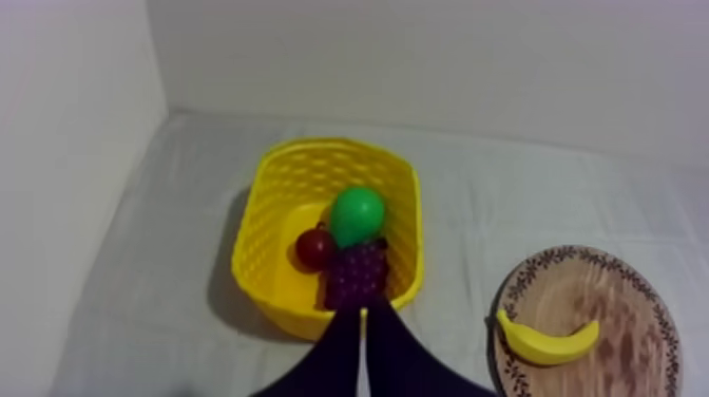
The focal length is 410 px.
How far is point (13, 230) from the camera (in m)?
0.325
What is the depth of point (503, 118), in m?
0.666
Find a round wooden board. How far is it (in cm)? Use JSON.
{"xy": [572, 287], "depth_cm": 49.5}
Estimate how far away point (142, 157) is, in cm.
61.7
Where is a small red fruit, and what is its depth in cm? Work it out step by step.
Position in the image: (315, 246)
Edges: (305, 231), (327, 266)
Apparent size = √((327 − 305)² + (266 − 231)²) = 41 px
True size ≈ 4.8 cm
Depth = focal length × true size / apparent size = 410 × 4.8 / 41 = 48.0 cm
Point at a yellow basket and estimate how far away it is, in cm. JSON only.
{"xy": [308, 167], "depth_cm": 51.2}
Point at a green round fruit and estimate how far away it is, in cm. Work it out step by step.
Position in the image: (358, 208)
Edges: (330, 223), (383, 205)
Apparent size = √((383 − 330)² + (223 − 205)²) = 56 px
True size ≈ 6.7 cm
Depth = focal length × true size / apparent size = 410 × 6.7 / 56 = 49.1 cm
